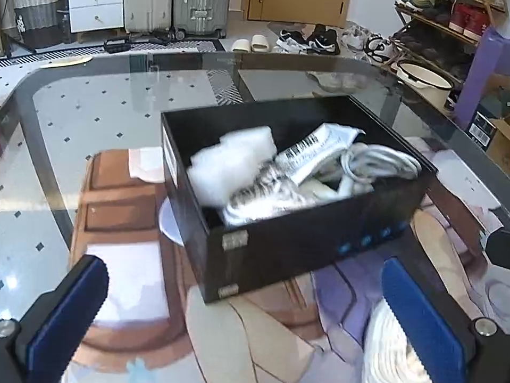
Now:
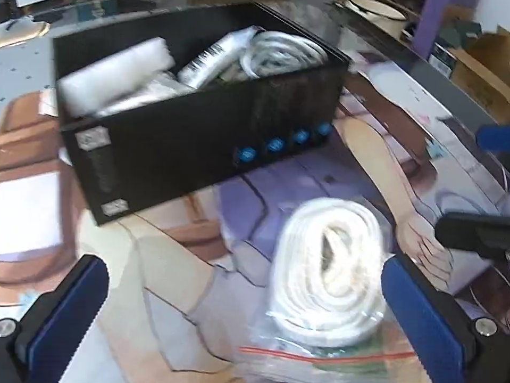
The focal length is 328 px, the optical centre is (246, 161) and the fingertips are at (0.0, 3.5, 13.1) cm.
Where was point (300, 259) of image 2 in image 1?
[387, 346]
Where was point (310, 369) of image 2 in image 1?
out of view
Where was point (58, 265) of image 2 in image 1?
[166, 339]
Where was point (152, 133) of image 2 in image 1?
[284, 236]
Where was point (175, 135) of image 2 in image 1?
[299, 237]
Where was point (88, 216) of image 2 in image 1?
[196, 293]
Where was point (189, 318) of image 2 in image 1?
out of view
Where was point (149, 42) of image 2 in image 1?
[258, 131]
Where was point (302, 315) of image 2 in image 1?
out of view
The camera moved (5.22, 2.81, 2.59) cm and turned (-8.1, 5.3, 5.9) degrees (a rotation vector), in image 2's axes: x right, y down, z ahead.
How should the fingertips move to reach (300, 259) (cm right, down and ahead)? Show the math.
Same point in image 1: (387, 346)
Lens distortion: too large to triangulate
Depth ≈ 14.7 cm
Right of the camera ≈ 2.5 cm
Down from the camera ≈ 4.6 cm
Offset = (right, down, depth) - fingertips = (2.5, 4.6, 14.7) - (0.0, 3.5, 13.1) = (2.5, 1.1, 1.6) cm
Between the fingers? maybe
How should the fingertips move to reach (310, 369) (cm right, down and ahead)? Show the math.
Same point in image 1: out of view, so can't triangulate
Depth ≈ 12.2 cm
Right of the camera ≈ 2.8 cm
Down from the camera ≈ 9.2 cm
Offset = (right, down, depth) - fingertips = (2.8, 9.2, 12.2) - (0.0, 3.5, 13.1) = (2.8, 5.7, -0.9) cm
Between the fingers? no
